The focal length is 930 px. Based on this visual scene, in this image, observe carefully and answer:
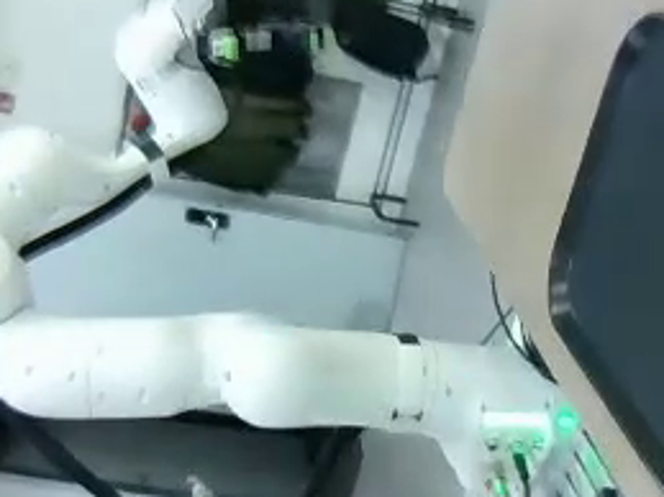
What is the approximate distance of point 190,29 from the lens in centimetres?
109.0

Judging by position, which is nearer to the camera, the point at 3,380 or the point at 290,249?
the point at 3,380

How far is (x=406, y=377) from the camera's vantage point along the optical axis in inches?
39.89

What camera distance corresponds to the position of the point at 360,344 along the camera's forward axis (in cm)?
101.5

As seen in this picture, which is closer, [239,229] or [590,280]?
[590,280]

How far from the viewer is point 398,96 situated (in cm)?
454.5

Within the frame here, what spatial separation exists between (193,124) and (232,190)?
333.6 cm

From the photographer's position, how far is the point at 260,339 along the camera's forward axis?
0.972 meters

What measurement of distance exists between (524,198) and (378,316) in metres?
3.919

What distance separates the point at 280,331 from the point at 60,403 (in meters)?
0.251

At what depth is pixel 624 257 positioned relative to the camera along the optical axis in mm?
662

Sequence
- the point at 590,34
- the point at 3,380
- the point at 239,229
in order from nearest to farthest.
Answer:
the point at 590,34 → the point at 3,380 → the point at 239,229

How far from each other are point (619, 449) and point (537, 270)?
240mm

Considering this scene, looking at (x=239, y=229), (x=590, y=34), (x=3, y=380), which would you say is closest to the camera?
(x=590, y=34)

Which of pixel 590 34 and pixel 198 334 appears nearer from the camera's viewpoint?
pixel 590 34

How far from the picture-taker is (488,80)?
3.430 feet

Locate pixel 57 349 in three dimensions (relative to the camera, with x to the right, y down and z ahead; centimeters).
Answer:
(-29.2, 10.5, 95.8)

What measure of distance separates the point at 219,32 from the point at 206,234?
3.482 meters

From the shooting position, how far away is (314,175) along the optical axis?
4.693 meters

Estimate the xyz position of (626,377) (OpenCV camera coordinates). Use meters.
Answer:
(0.206, 0.091, 0.628)

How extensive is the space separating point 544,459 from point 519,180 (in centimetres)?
33.5

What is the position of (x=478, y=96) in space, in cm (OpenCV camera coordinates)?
(17.0, -18.0, 108.0)

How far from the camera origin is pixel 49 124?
4455 mm
